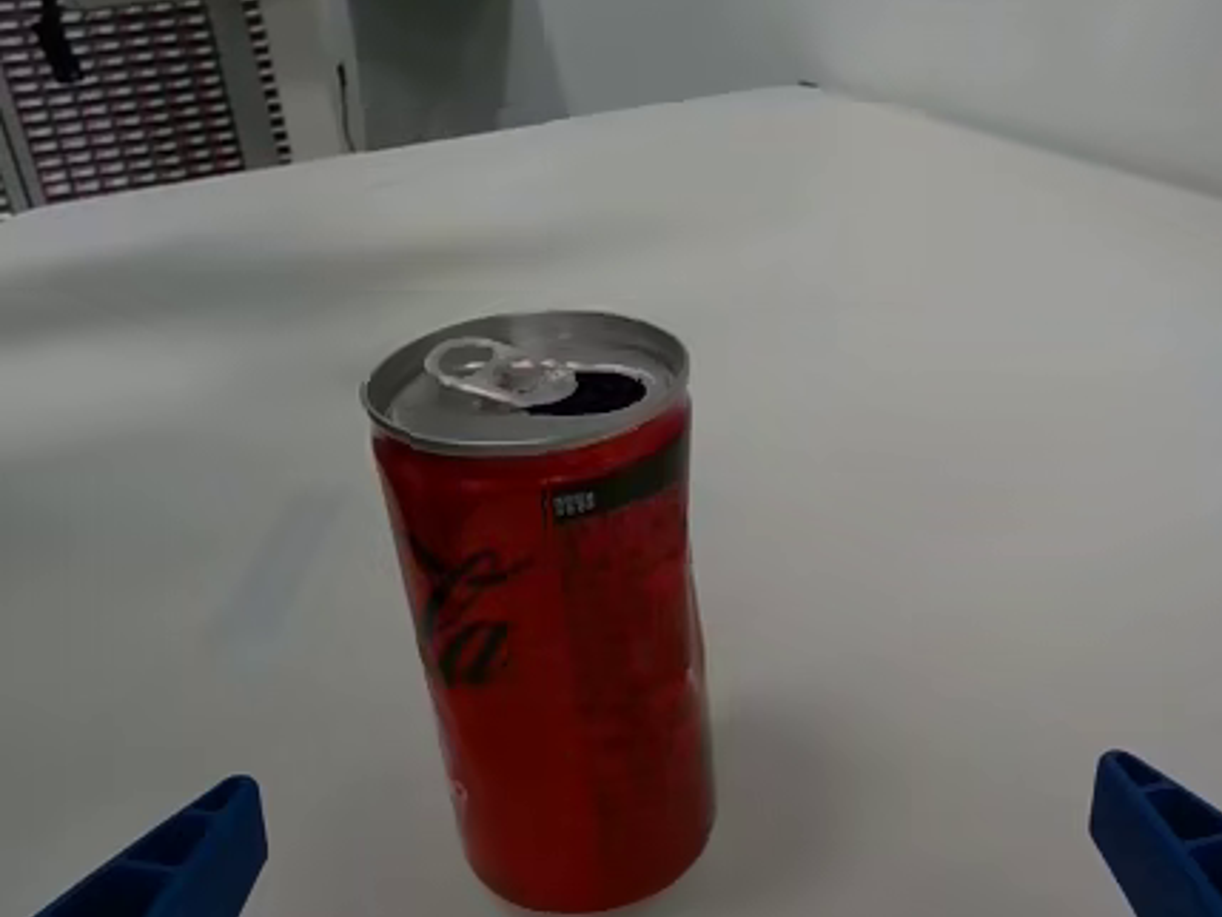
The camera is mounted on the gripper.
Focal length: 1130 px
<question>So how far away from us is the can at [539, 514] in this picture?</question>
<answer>Around 16.3 cm.</answer>
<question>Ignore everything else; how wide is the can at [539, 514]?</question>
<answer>Around 4.8 cm.</answer>
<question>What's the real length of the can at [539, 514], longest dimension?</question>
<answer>Around 11.0 cm.</answer>
